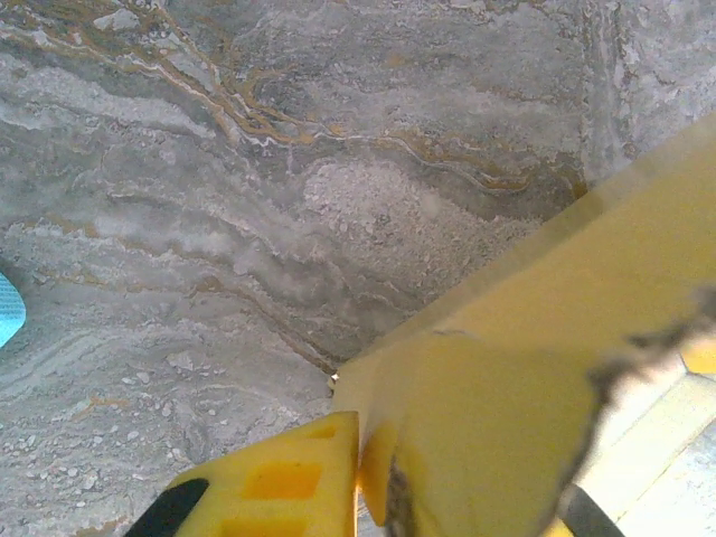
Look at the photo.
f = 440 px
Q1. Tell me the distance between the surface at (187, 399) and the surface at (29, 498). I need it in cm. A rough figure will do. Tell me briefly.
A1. It's about 7 centimeters.

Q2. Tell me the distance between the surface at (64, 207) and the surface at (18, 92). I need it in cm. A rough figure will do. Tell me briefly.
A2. It's about 5 centimeters.

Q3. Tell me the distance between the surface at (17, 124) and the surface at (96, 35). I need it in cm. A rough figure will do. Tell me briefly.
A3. It's about 5 centimeters.

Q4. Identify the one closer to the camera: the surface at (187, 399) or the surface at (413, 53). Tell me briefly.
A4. Closer: the surface at (187, 399)

